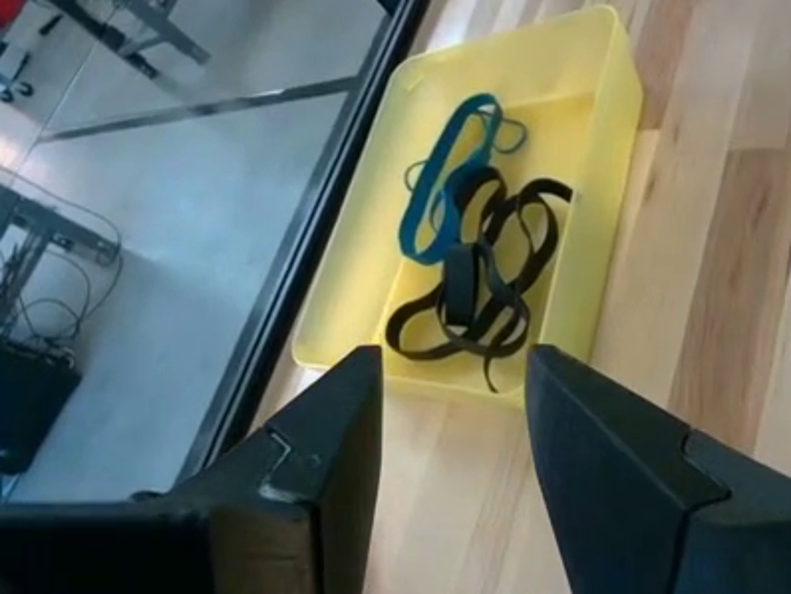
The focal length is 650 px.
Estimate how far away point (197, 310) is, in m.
2.501
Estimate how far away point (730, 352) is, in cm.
32.5
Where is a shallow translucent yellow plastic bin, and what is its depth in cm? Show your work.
Position in the image: (555, 66)
Edge pixels: (432, 390), (511, 33)
Apparent span = √((511 - 432)² + (390 - 33)²) = 366 px
True span ≈ 25.5 cm
Depth = focal length × true span / apparent span = 650 × 25.5 / 366 = 45.3 cm
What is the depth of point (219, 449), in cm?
52.0
